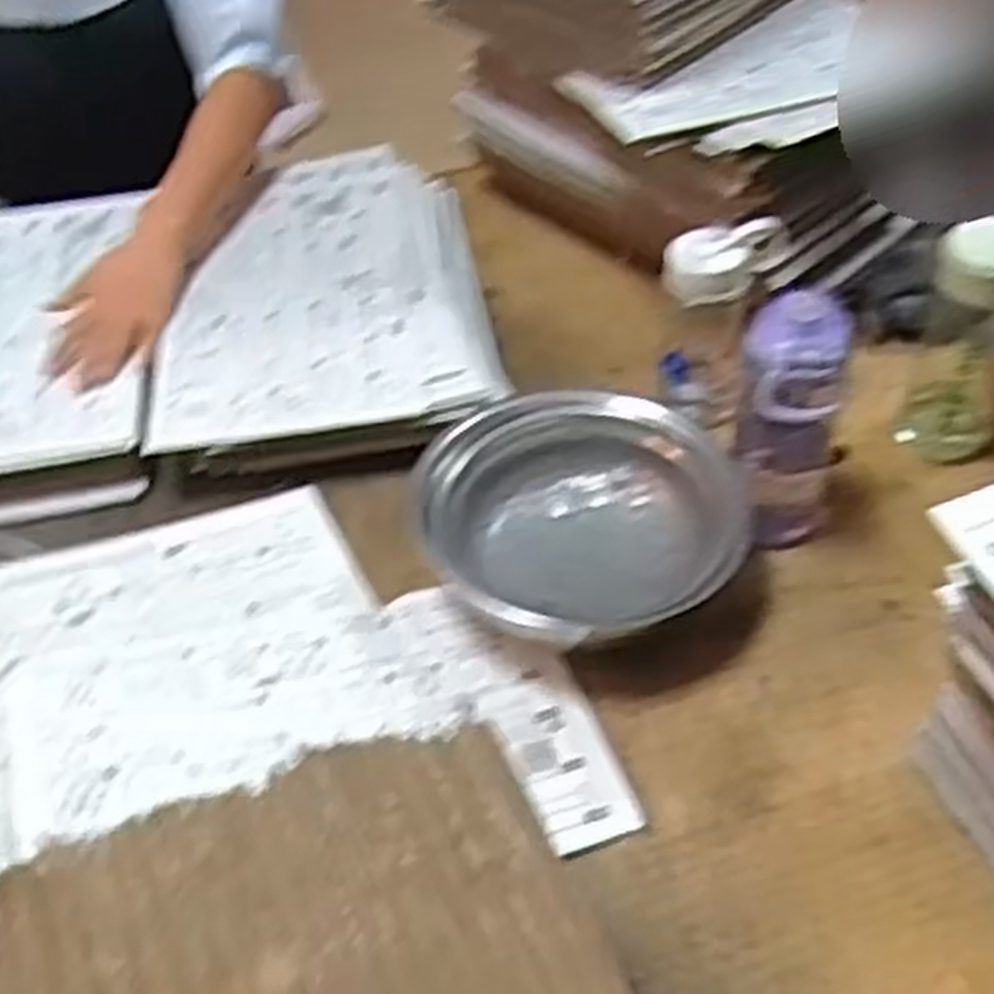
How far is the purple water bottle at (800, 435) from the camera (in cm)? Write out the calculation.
Opposite edges: (807, 288), (765, 549)
Physical span ≈ 19.8 cm
Apparent span = √((807 − 765)² + (549 − 288)²) = 264 px
Focal length ≈ 1190 px
Distance = focal length × physical span ÷ apparent span = 1190 × 19.8 ÷ 264 = 89.2 cm
